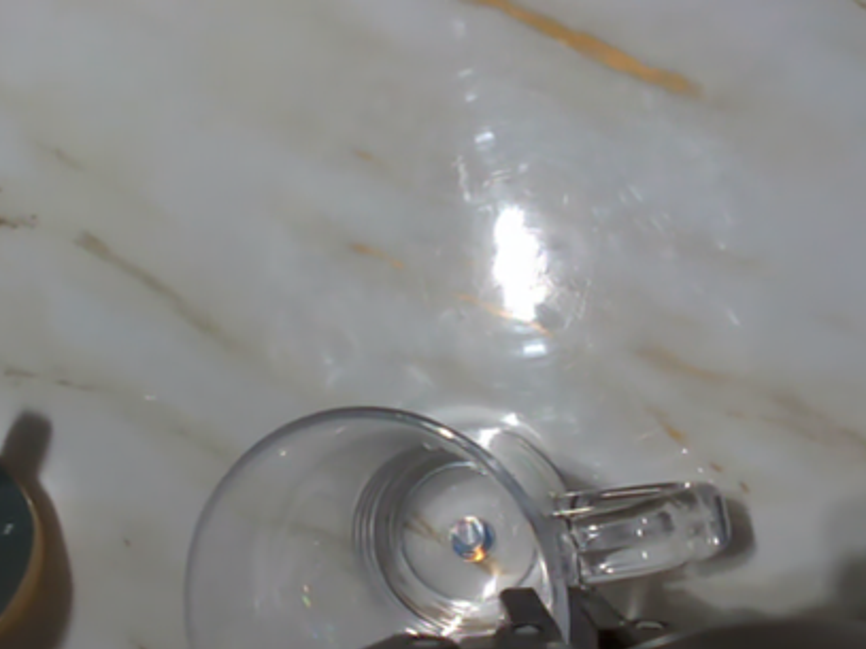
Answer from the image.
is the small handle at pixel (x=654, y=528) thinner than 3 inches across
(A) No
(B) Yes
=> (B)
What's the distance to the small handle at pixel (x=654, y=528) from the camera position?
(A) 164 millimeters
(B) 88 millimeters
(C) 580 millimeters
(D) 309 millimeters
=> (D)
